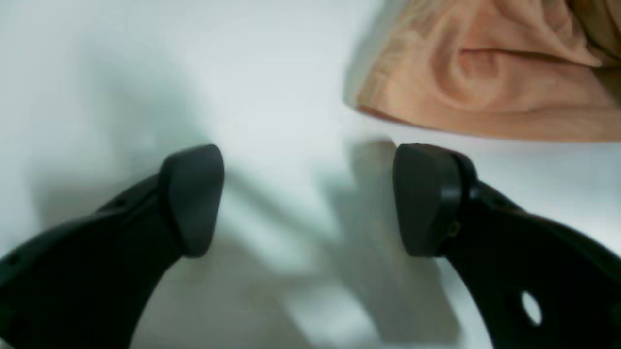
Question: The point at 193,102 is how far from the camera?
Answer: ~4.9 inches.

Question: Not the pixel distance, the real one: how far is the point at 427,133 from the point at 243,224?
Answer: ~3.6 inches.

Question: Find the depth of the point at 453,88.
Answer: ~4.6 inches.

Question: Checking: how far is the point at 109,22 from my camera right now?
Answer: ~5.1 inches.

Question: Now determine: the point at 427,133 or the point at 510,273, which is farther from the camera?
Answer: The point at 427,133.

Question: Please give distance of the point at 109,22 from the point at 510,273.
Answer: ~7.6 inches.

